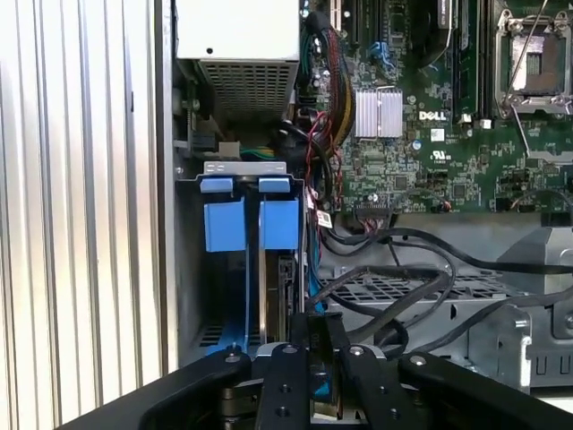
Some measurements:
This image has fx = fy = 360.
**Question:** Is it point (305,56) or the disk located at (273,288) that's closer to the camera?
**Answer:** disk located at (273,288)

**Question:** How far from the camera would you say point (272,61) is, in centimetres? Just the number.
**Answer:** 18.1

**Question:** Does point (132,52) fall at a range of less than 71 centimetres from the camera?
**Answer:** yes

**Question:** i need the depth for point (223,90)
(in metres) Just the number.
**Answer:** 0.225

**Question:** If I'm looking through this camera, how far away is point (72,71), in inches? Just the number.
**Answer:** 13.1

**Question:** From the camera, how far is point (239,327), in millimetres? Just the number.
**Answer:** 269

